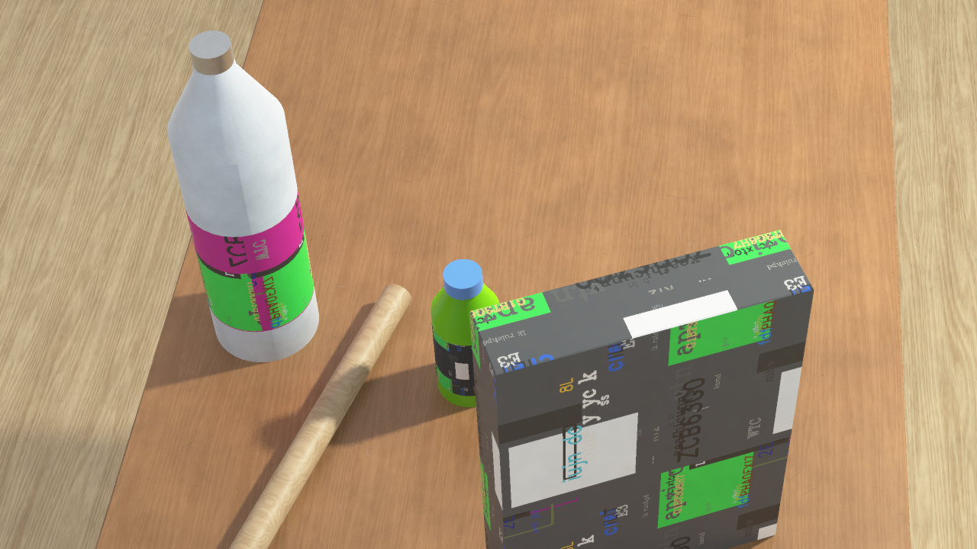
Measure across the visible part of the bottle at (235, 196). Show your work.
Physical size ~ 8.6 cm
Opposite edges: (185, 207), (296, 184)
Size in the image = sqrt((296 - 185)**2 + (207 - 184)**2) = 113 px
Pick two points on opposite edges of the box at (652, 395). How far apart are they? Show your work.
Physical size ~ 22.0 cm
Opposite edges: (476, 408), (799, 386)
Size in the image = sqrt((799 - 476)**2 + (408 - 386)**2) = 324 px
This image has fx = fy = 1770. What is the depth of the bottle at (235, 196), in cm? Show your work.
Depth = focal length * physical size / size in the image = 1770 * 8.6 / 113 = 134.7 cm
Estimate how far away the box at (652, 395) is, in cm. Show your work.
Depth = focal length * physical size / size in the image = 1770 * 22.0 / 324 = 120.2 cm
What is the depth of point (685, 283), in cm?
112.7
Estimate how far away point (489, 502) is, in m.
1.249
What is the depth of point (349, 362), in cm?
142.9
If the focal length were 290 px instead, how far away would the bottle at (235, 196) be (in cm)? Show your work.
Depth = focal length * physical size / size in the image = 290 * 8.6 / 113 = 22.1 cm
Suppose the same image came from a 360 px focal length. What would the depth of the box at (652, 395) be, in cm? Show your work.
Depth = focal length * physical size / size in the image = 360 * 22.0 / 324 = 24.4 cm
